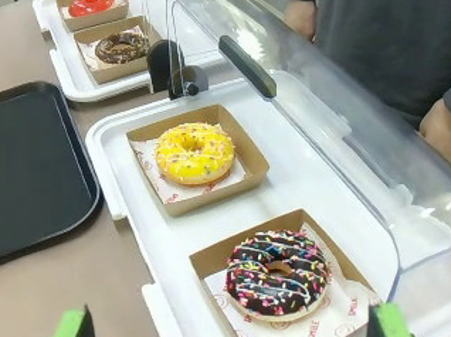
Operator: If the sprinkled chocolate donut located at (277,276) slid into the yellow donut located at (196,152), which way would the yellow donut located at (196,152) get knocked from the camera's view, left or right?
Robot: left
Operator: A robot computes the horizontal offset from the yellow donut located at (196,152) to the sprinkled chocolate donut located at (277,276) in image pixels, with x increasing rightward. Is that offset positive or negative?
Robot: positive
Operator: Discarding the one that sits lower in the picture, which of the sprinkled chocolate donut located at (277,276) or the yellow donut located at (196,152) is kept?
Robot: the yellow donut
